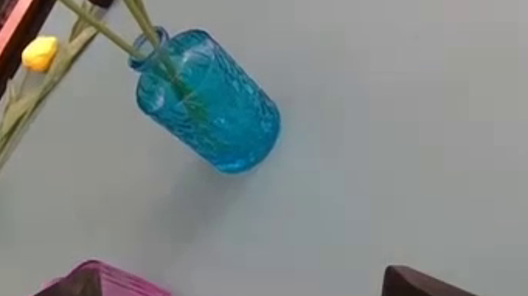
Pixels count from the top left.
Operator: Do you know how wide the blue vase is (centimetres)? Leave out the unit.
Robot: 5.9
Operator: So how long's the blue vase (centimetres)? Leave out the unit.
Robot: 11.6
